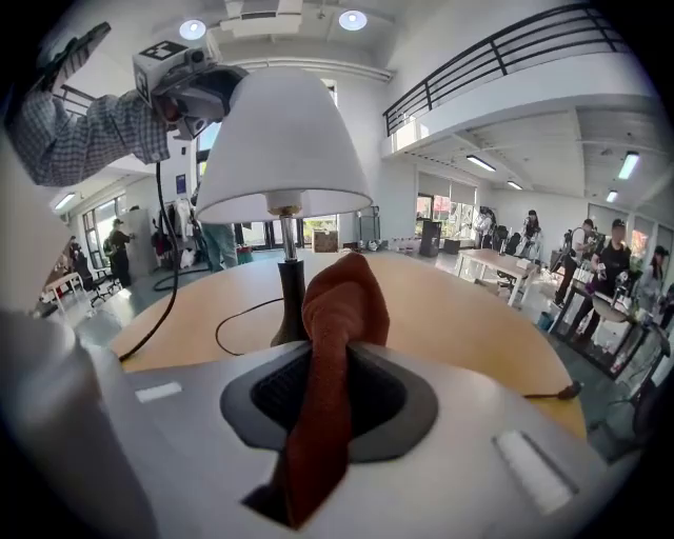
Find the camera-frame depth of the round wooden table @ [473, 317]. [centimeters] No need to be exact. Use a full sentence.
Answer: The round wooden table @ [473, 317] is at a depth of 25 centimeters.
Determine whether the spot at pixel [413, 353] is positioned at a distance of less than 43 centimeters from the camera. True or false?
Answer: True
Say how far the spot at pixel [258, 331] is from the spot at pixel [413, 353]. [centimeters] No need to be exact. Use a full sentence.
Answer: Going straight from the spot at pixel [258, 331] to the spot at pixel [413, 353] covers 25 centimeters.
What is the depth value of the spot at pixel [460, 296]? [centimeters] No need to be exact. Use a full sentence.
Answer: Along the camera's viewing axis, the spot at pixel [460, 296] is 33 centimeters out.
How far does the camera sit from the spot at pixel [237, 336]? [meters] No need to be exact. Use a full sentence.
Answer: The spot at pixel [237, 336] is at a depth of 0.23 meters.
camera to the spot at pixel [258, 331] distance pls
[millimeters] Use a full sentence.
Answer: Looking through the camera, the spot at pixel [258, 331] is about 246 millimeters away.
